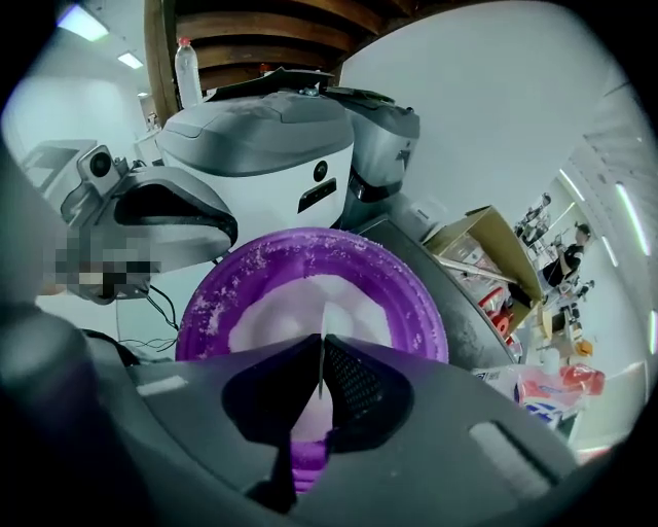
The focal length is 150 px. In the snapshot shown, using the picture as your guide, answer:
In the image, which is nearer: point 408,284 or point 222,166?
point 408,284

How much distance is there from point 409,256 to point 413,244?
0.046m

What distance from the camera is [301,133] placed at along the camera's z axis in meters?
0.245

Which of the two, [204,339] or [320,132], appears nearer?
[204,339]

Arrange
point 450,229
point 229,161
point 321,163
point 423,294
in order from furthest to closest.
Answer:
point 450,229 → point 321,163 → point 229,161 → point 423,294

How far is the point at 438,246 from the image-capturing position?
0.558 m

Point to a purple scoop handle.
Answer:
(307, 457)

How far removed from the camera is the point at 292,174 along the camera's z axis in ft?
0.947

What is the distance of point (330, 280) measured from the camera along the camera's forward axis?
16.1 cm

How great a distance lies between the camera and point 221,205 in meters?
0.088

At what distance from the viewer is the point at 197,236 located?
0.072 metres

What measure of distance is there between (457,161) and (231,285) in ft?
4.150

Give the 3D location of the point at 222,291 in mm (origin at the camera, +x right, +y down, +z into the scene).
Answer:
(-74, 23, 97)

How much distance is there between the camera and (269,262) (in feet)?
0.403

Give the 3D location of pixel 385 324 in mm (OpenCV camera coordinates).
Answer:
(56, 63, 139)

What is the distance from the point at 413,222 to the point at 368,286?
79.4 cm

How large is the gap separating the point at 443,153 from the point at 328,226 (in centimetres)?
95.2

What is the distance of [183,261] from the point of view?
0.242ft
